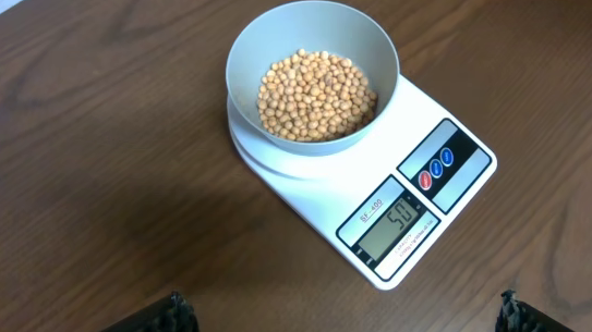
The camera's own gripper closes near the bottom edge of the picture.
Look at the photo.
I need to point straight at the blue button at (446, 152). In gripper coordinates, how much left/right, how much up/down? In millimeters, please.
Right 83 mm; down 27 mm.
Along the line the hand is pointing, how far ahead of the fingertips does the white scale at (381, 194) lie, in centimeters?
18 cm.
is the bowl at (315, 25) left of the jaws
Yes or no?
Yes.
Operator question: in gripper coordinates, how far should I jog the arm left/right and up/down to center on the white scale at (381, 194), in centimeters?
Right 3 cm; down 5 cm.
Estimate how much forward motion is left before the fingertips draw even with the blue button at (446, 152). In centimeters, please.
21 cm.
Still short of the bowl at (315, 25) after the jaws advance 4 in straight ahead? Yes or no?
Yes.
